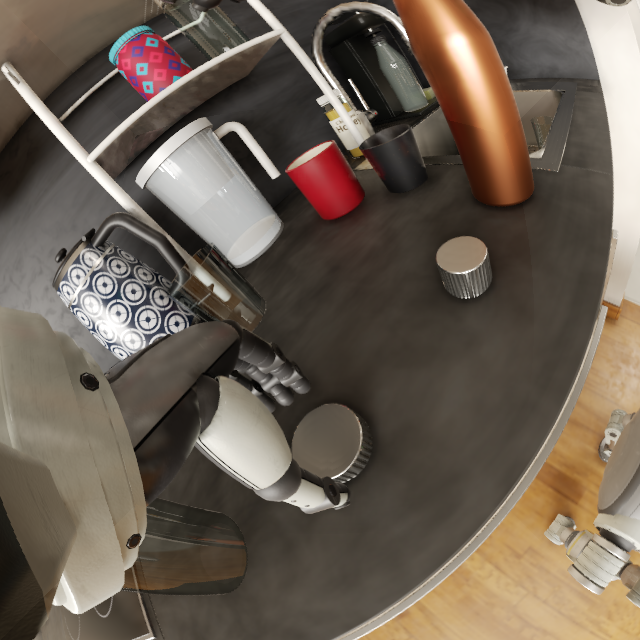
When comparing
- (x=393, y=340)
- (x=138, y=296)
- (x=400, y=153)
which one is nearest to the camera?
(x=393, y=340)

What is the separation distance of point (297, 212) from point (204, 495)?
444 millimetres

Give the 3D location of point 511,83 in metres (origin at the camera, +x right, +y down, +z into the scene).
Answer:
(0.490, -0.606, 0.381)

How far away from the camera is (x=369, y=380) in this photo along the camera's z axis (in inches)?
7.07

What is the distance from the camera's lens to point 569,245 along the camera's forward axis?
0.137m

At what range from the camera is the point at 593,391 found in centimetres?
61.2

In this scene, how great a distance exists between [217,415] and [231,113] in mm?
609

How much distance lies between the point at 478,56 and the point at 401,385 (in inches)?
9.42

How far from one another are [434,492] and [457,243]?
0.522 feet

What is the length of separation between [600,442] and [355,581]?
1047 millimetres

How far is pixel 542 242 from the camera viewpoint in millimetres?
154

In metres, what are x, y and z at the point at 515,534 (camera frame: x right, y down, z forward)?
(0.637, 0.699, 0.524)

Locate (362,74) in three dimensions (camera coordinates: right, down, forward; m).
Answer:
(0.106, -0.610, 0.477)

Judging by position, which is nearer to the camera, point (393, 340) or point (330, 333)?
point (393, 340)

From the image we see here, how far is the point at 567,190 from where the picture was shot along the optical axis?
0.520 ft

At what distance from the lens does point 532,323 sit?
13.2 centimetres

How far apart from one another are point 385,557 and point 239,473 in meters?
0.102

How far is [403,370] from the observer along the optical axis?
0.169 m

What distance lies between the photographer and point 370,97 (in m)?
0.535

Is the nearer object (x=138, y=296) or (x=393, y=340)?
(x=393, y=340)

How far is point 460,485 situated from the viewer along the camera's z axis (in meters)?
0.107

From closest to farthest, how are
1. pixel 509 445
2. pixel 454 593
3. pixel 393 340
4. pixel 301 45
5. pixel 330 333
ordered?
1. pixel 509 445
2. pixel 393 340
3. pixel 330 333
4. pixel 301 45
5. pixel 454 593
